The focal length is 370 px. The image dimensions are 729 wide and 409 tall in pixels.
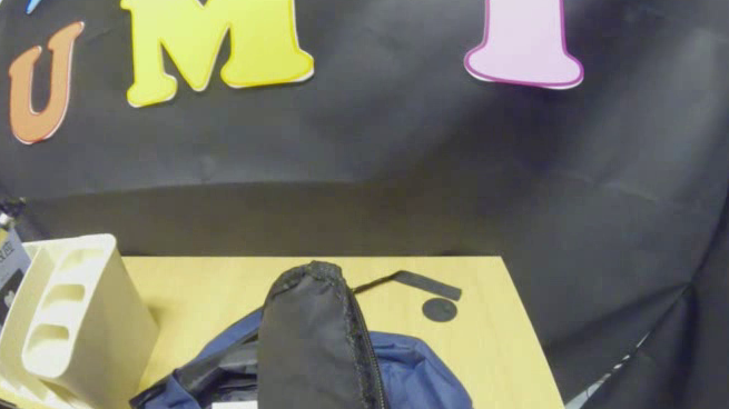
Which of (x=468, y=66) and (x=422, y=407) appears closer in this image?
(x=422, y=407)

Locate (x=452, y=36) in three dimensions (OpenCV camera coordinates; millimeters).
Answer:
(120, -289, 478)

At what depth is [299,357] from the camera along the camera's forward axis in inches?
6.57

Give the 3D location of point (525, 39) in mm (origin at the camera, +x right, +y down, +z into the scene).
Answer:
(221, -290, 450)

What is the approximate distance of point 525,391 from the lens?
1.374 ft

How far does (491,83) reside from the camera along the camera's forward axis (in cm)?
50.7

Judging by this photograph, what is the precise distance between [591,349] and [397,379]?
68.2 centimetres

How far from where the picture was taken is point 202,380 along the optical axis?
0.381 metres

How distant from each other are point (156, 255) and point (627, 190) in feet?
3.262

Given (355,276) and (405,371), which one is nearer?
(405,371)

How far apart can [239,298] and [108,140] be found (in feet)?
1.556

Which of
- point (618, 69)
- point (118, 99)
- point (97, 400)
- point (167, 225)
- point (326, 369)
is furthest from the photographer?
point (167, 225)

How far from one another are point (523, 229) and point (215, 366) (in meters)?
0.576

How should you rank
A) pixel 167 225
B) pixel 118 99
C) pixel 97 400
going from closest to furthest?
pixel 97 400
pixel 118 99
pixel 167 225

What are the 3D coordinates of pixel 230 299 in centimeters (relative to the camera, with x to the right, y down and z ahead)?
(-24.6, 18.5, 61.9)

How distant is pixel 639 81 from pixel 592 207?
286mm

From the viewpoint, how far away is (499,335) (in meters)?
0.526

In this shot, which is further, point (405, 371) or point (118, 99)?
point (118, 99)

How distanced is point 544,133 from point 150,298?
0.789 m

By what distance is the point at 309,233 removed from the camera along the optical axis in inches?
27.44

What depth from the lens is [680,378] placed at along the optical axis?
51.9 centimetres

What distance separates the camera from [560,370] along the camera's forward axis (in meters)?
0.816

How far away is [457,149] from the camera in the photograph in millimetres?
575
